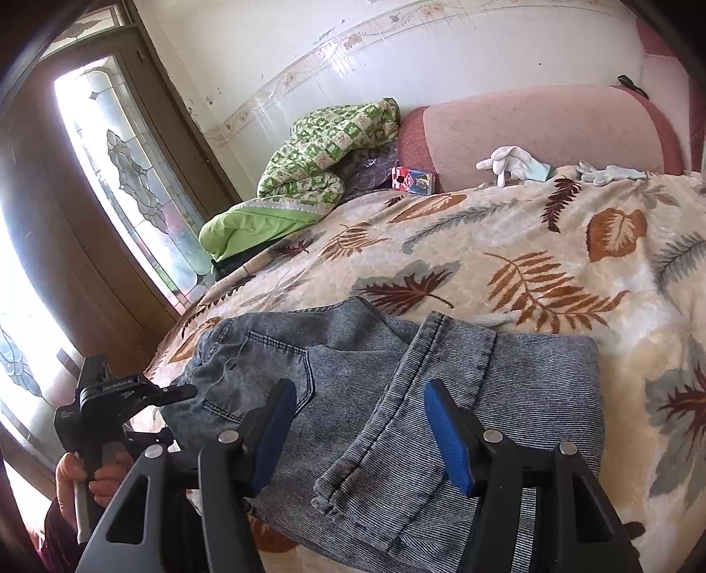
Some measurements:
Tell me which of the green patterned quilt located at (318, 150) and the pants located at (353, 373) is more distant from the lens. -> It would be the green patterned quilt.
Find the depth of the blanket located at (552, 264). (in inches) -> 10 inches.
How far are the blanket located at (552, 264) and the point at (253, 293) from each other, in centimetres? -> It comes to 54 centimetres.
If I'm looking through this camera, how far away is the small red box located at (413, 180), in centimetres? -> I'd estimate 60 centimetres.
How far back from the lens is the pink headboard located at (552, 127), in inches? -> Approximately 15 inches.
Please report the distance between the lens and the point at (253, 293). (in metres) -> Its depth is about 0.55 metres.
